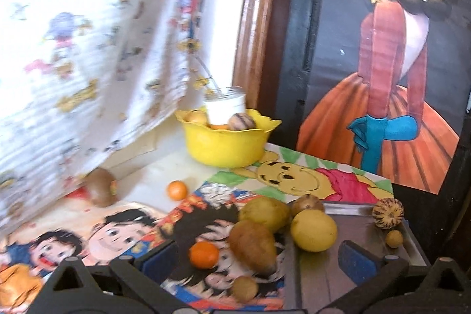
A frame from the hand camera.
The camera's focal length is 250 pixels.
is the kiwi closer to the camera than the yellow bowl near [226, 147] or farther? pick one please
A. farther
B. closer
B.

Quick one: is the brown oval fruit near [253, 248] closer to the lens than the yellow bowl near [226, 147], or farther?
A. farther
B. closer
B.

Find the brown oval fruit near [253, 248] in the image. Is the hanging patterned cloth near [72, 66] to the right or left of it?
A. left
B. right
A.

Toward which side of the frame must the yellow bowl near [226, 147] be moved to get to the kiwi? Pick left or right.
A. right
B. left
B.

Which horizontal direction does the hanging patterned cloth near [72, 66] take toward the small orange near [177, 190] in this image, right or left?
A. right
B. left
A.

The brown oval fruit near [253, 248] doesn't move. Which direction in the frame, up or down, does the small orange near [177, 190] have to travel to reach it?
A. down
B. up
A.

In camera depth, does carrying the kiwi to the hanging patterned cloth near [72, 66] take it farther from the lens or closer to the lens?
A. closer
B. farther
A.

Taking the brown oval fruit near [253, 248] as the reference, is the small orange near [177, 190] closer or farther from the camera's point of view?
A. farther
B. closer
A.

